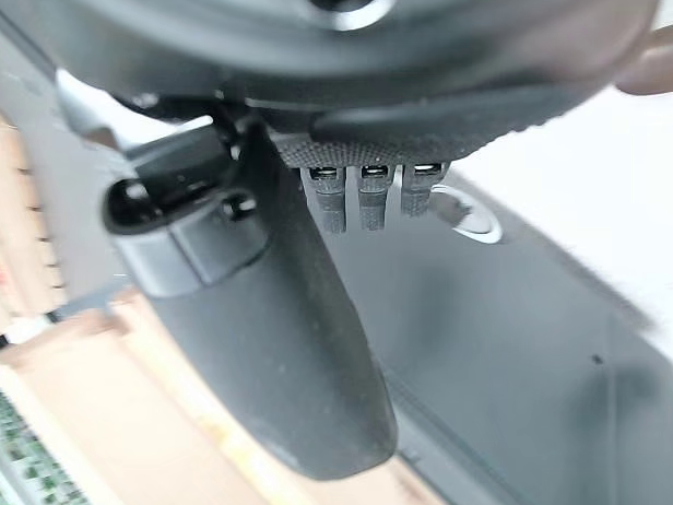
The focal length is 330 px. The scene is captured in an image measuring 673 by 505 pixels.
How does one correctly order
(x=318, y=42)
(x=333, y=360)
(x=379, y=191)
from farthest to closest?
(x=379, y=191), (x=333, y=360), (x=318, y=42)

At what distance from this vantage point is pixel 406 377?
265mm

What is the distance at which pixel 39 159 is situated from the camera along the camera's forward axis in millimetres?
380

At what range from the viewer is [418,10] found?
0.133 feet

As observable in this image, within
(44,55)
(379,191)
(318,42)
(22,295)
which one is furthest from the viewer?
(22,295)

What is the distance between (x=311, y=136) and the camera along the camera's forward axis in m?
0.063

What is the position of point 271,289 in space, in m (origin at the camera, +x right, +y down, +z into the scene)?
(-0.012, 0.007, 0.060)

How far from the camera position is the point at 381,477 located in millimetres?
234

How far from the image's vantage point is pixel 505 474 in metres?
0.239

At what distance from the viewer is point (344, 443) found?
3.19 inches

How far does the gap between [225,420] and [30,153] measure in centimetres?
40.7

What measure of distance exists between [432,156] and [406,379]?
0.750ft

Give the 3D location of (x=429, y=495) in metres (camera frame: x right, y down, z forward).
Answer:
(0.068, 0.176, 0.232)

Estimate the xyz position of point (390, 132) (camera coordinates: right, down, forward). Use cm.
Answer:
(1.0, -2.2, 6.1)

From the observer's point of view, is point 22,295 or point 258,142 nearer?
point 258,142

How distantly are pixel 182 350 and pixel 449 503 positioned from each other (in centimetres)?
23.8

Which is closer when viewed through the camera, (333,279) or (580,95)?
(580,95)

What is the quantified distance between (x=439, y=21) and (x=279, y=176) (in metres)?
0.034

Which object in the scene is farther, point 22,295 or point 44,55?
point 22,295

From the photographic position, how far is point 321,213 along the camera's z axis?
0.637ft

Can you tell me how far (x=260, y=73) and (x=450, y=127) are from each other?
0.107ft

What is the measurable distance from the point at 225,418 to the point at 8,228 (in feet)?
1.381

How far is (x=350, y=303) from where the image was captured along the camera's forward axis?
0.082m
